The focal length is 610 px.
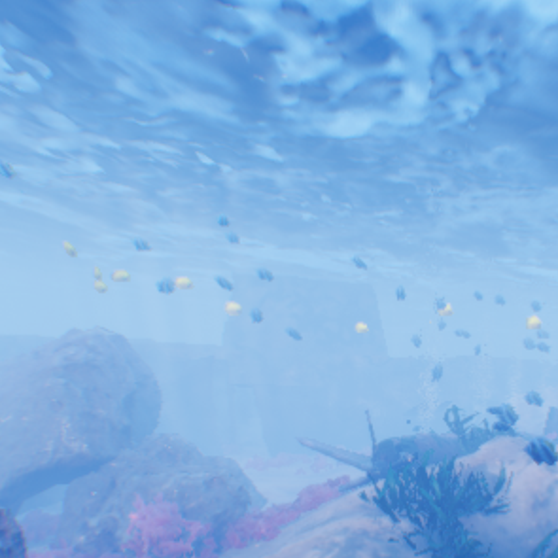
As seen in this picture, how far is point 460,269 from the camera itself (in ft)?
138

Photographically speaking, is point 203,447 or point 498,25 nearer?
point 498,25

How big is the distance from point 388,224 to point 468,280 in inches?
687

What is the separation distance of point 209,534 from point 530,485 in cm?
780

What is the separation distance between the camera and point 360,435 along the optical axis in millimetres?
35620

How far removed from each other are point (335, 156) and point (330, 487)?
12077 millimetres

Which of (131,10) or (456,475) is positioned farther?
(131,10)

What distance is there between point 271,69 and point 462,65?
4.91 meters

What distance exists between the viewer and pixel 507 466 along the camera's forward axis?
12270 mm

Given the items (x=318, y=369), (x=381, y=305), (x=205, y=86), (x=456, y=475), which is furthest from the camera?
(x=381, y=305)

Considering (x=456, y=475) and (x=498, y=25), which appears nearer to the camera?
(x=456, y=475)

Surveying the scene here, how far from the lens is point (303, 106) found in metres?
19.3

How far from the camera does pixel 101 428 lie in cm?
1794

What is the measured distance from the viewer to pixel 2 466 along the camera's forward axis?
53.3 ft

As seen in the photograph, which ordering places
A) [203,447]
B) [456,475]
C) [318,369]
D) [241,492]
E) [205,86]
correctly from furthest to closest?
1. [318,369]
2. [203,447]
3. [205,86]
4. [241,492]
5. [456,475]

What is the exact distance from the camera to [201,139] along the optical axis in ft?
76.3

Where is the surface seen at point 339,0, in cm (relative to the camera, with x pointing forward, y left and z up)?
(1385, -143, 553)

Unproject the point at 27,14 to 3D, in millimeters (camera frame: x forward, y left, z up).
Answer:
(16770, 5346, 5674)

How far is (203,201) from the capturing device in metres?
31.9

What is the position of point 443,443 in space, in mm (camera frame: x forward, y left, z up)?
(16133, -4636, -4628)

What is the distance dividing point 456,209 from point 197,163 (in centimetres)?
1105

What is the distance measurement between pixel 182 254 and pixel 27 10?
32.1 meters

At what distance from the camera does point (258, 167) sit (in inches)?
1003
